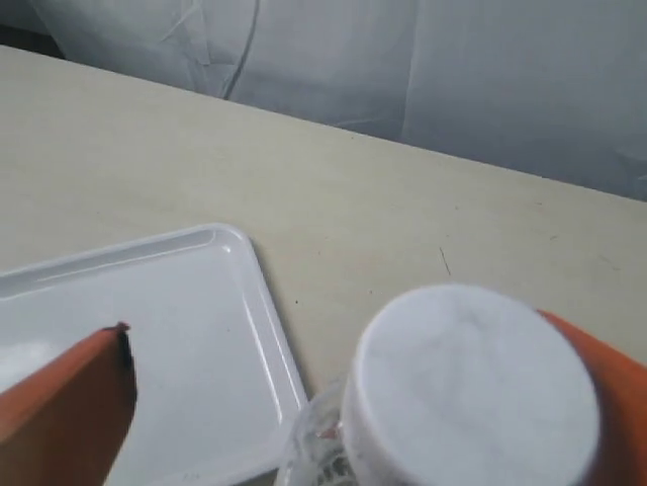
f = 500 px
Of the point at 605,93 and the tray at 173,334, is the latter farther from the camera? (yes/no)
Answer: No
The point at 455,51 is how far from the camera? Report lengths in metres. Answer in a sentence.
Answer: The point at 455,51 appears at a camera distance of 0.468 m.
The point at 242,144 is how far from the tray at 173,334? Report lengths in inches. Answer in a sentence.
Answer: The segment joining the tray at 173,334 and the point at 242,144 has a length of 8.4 in.
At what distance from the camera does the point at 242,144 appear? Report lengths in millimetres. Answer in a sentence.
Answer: The z-distance from the camera to the point at 242,144 is 482 mm.
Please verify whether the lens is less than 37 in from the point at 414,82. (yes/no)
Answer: Yes
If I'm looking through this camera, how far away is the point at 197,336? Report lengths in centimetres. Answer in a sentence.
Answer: The z-distance from the camera to the point at 197,336 is 33.1 cm.
